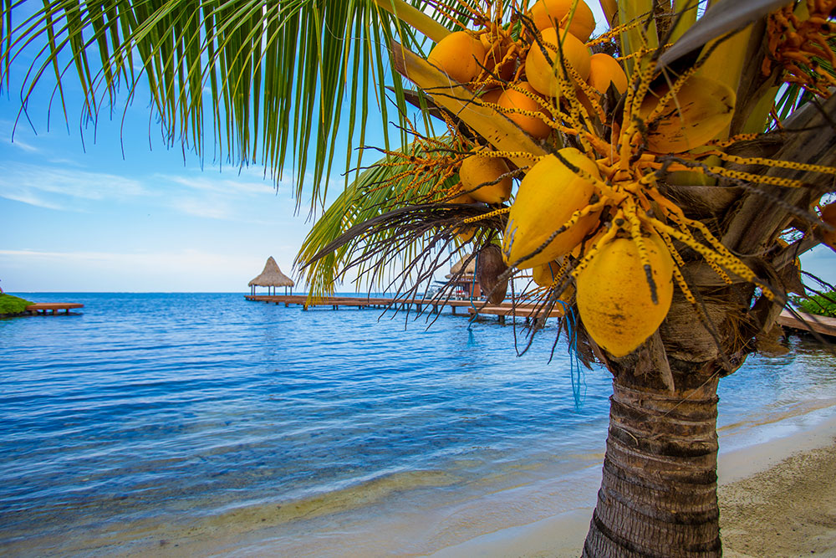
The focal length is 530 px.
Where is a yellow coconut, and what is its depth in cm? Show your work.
Pixel: (624, 294)
Endpoints: (605, 349), (646, 235)
Size in the image = √((646 − 605)² + (349 − 235)²) = 121 px
Real size ≈ 23.0 cm
Distance from the camera = focal length × real size / size in the image = 530 × 23.0 / 121 = 100.7 cm
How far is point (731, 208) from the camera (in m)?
1.396
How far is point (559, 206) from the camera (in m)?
1.039
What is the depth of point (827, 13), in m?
1.164
